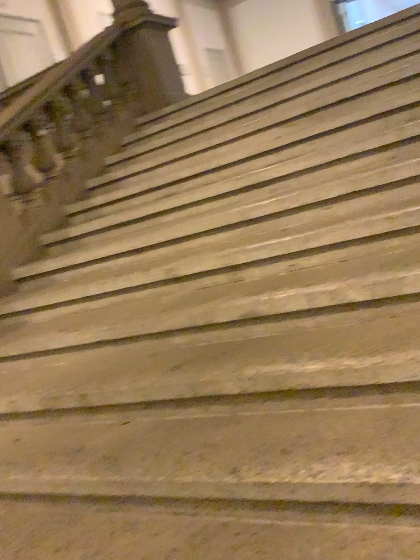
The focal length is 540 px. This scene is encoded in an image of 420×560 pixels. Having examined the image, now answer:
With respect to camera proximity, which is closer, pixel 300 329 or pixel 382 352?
pixel 382 352

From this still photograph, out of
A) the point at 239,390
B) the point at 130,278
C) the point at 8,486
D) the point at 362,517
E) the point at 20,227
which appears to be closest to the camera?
the point at 362,517

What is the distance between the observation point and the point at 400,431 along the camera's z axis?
1453 millimetres

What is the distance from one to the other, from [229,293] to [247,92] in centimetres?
246

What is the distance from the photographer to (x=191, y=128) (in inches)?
163

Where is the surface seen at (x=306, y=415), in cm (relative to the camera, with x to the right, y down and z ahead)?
(29, 41, 169)

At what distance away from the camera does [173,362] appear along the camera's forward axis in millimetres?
2147

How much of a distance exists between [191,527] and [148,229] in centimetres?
190

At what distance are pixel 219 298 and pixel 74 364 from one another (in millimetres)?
722

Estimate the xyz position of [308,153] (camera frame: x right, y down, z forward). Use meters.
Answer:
(0.53, -0.68, 2.89)

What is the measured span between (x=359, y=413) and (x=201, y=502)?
544 mm

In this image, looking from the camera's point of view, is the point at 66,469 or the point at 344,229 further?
the point at 344,229

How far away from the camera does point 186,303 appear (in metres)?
2.44

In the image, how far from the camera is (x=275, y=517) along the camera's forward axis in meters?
1.51

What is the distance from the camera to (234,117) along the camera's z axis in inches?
155

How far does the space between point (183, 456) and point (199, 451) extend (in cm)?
5

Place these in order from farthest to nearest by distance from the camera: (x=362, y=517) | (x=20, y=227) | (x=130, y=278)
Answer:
(x=20, y=227), (x=130, y=278), (x=362, y=517)

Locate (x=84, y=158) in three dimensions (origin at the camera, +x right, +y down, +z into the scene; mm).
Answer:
(-1002, -969, 4291)

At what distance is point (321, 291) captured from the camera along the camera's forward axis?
2.00 meters

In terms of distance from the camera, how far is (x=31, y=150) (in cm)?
383

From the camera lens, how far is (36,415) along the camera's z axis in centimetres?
229

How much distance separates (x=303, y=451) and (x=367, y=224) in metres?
1.06

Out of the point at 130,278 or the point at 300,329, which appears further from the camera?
the point at 130,278
